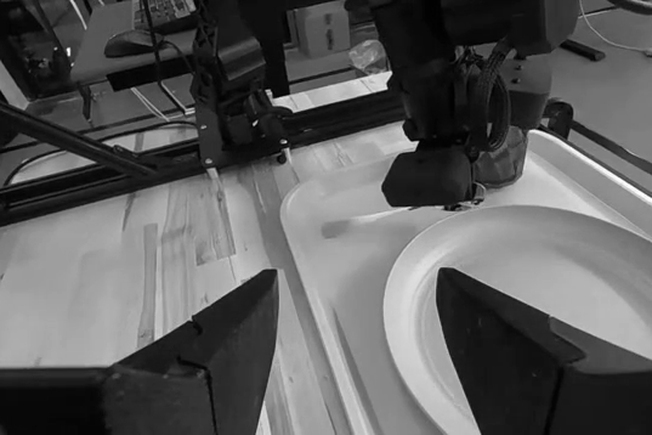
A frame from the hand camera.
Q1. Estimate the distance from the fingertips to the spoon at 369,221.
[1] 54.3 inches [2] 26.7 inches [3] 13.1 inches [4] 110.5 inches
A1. [3] 13.1 inches

